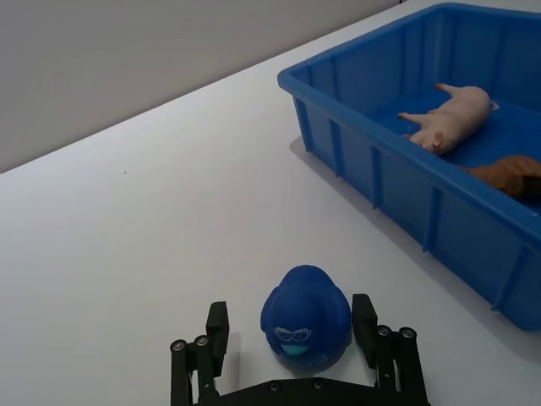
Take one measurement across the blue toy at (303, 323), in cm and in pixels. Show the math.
Real size ≈ 4.7 cm
Opposite edges: (272, 350), (342, 291)
Size in pixels = sqrt((342 - 272)^2 + (350 - 291)^2) = 92 px
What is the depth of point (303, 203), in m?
0.251
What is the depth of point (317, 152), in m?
0.280
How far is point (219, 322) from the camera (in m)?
0.164
